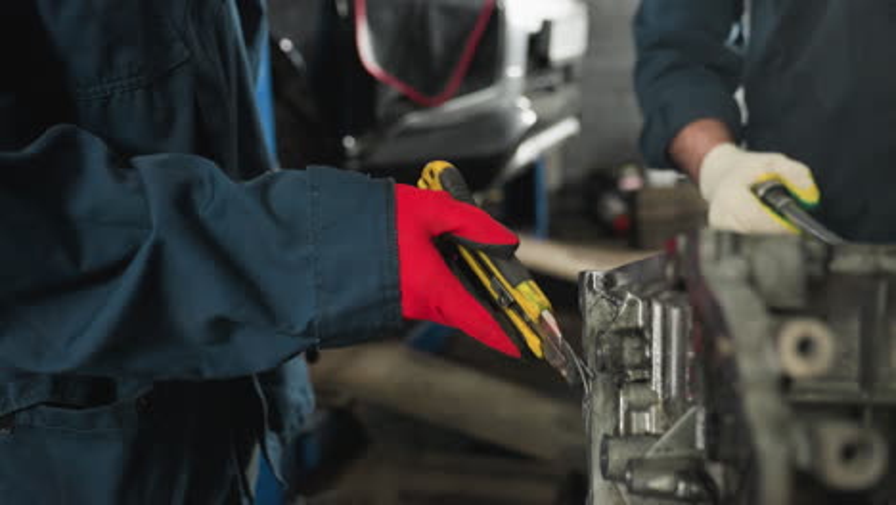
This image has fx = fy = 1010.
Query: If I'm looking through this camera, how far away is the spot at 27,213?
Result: 66 cm
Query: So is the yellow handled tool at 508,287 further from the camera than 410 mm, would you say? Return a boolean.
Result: true
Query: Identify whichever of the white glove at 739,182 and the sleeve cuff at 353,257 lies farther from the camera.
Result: the white glove
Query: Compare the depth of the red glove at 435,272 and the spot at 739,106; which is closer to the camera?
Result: the red glove at 435,272
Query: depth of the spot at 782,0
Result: 104 cm
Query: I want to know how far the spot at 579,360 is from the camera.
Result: 70 cm
